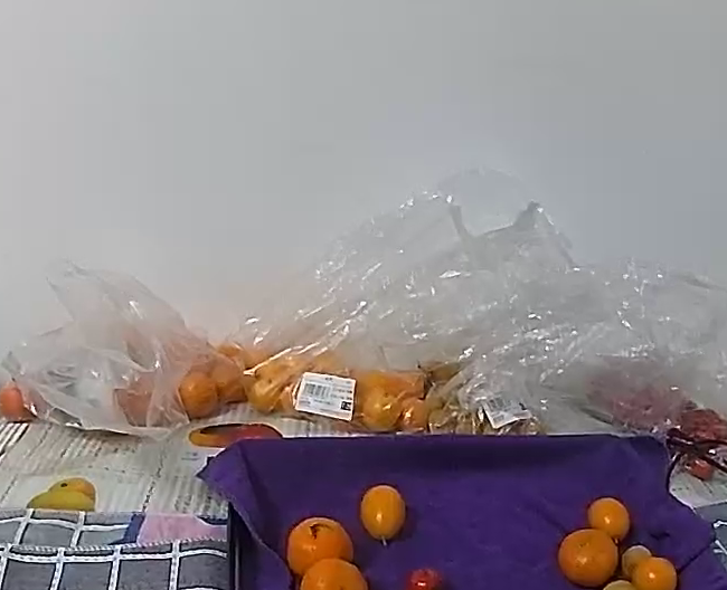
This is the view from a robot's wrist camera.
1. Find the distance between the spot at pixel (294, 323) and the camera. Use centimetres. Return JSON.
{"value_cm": 63}
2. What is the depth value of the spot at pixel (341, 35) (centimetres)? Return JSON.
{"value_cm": 62}
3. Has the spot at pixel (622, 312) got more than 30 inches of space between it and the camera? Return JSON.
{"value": false}
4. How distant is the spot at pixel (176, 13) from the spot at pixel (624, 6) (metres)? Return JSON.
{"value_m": 0.43}
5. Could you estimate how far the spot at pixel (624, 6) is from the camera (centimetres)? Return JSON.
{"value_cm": 62}
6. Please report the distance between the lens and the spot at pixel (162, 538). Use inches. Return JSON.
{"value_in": 18}
